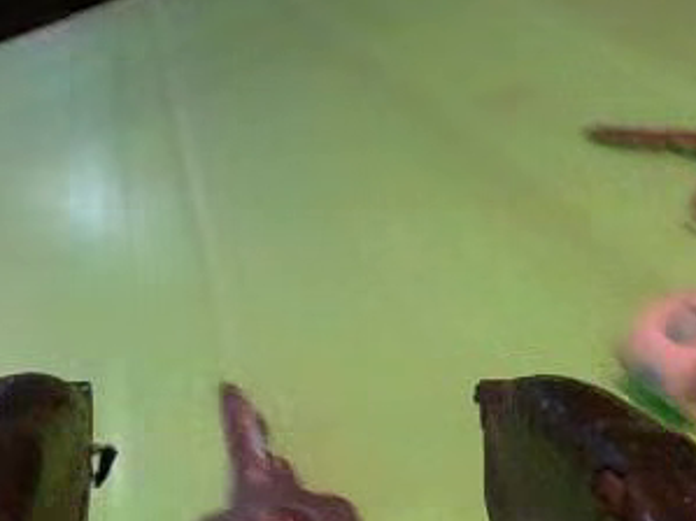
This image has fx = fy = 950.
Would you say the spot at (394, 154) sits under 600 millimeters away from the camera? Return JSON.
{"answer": true}

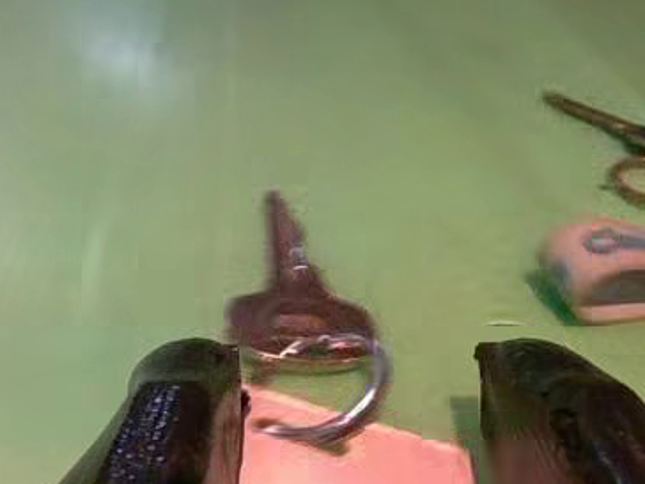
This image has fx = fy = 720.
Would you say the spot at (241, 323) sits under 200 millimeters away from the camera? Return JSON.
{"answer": true}

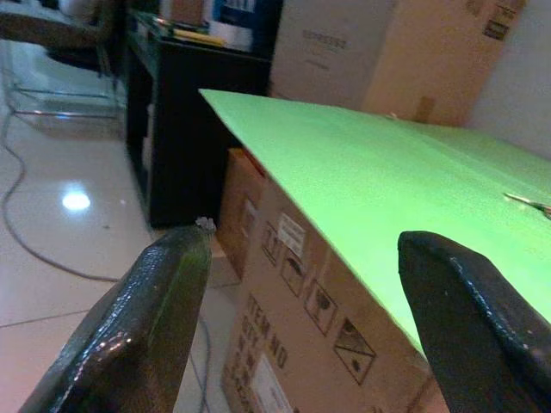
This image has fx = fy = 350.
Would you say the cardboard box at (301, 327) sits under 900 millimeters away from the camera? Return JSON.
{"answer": true}

